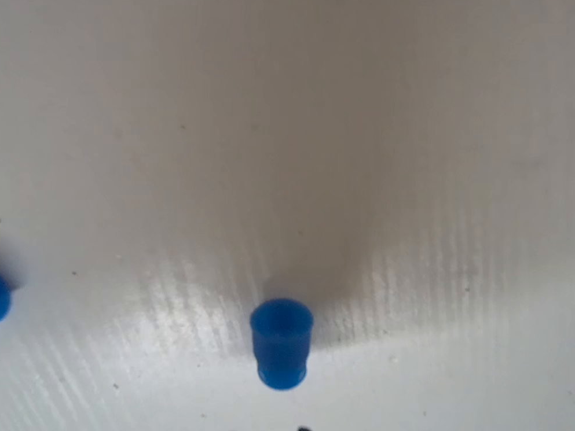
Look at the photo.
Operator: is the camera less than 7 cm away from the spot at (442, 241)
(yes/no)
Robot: No
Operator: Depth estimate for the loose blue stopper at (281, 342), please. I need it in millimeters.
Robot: 107 mm
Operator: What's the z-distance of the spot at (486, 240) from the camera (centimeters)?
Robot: 11.1 cm
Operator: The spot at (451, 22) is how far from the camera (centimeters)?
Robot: 9.6 cm
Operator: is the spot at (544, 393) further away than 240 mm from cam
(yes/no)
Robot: No
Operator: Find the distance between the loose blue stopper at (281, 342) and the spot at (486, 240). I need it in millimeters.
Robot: 62 mm
